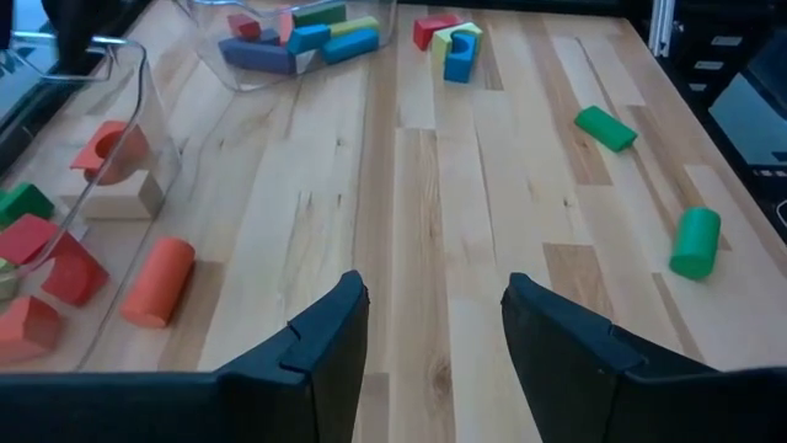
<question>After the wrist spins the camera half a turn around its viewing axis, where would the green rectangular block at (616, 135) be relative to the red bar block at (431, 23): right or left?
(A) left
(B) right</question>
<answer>A</answer>
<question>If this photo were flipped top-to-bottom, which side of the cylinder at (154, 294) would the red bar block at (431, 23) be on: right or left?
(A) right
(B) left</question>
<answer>A</answer>
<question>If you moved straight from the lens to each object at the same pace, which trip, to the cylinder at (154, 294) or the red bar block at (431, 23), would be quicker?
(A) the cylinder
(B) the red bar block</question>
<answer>A</answer>
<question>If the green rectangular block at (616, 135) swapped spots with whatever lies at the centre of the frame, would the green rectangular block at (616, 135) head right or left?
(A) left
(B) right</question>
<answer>A</answer>
